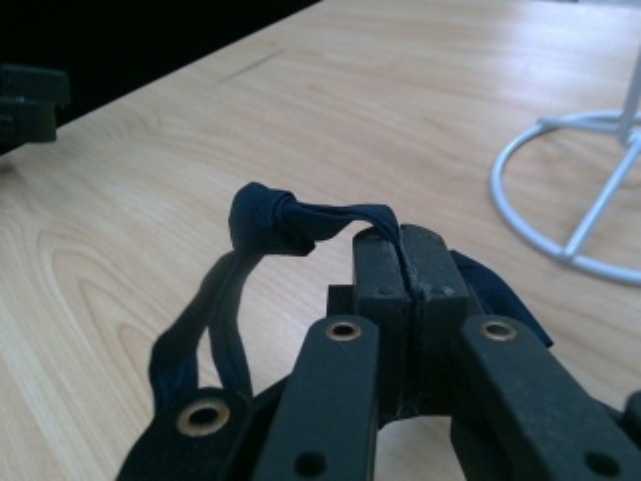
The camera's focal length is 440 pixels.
Tell me whether the point at (483,171) is closer to the camera than the point at (43,381). Yes or no? No
Are the camera and the point at (61,353) separated by more than 120 mm? Yes or no? Yes
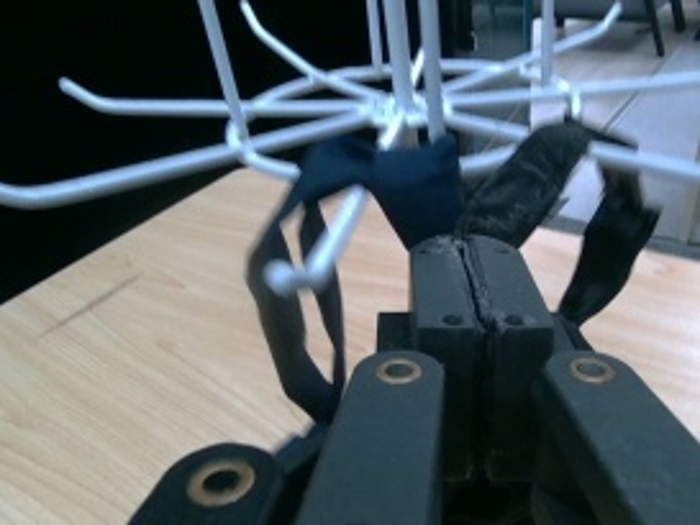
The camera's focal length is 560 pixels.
Tell me whether the point at (421,418) is closer to the camera than the point at (42,362). Yes or no? Yes
Are the camera and the point at (47,154) separated by more than 600 mm? Yes or no? Yes
